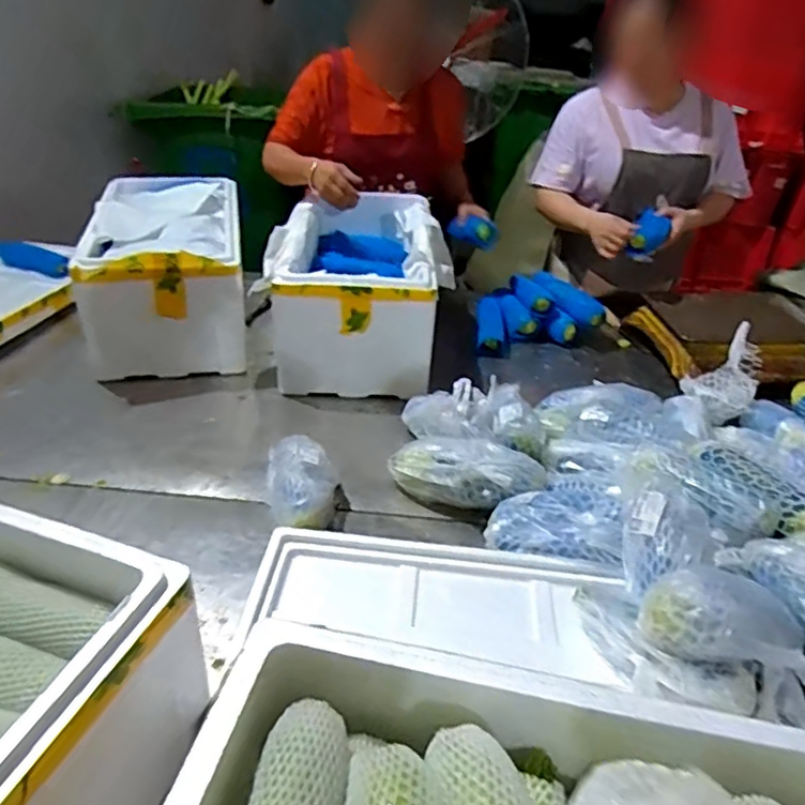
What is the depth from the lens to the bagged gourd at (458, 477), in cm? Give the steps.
Opposite edges: (388, 470), (547, 477)
Physical size across the view ~ 24.8 cm
Size in the image = sqrt((547 - 388)**2 + (477 - 470)**2) = 159 px
Focal length ~ 650 px
Depth = focal length * physical size / size in the image = 650 * 24.8 / 159 = 101.4 cm
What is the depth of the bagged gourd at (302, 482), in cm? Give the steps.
Opposite edges: (302, 435), (302, 528)
Physical size across the view ~ 13.9 cm
Size in the image = 528 - 435 = 93 px
Depth = focal length * physical size / size in the image = 650 * 13.9 / 93 = 97.2 cm
